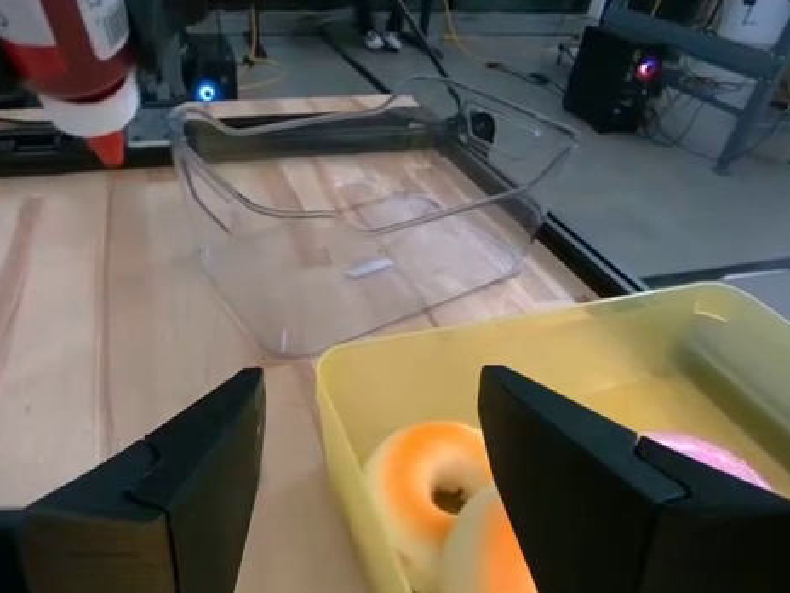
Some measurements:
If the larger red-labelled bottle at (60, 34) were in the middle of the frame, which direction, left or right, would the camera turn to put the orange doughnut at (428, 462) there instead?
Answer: Right.
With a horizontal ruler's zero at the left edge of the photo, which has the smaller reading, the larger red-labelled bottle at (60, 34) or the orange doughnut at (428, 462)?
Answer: The larger red-labelled bottle.
